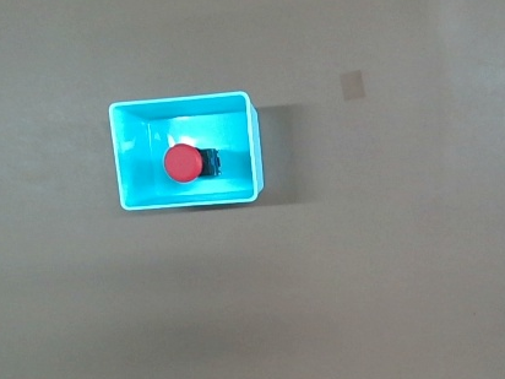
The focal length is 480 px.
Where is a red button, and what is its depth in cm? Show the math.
Position in the image: (183, 163)
Edge pixels: (183, 144), (183, 182)
Size in pixels = 182 − 144 = 38 px
Real size ≈ 3.7 cm
Depth = focal length × real size ÷ size in pixels = 480 × 3.7 ÷ 38 = 46.7 cm
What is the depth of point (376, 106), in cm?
52.6
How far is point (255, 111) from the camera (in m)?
0.530
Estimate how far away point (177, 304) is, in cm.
57.3
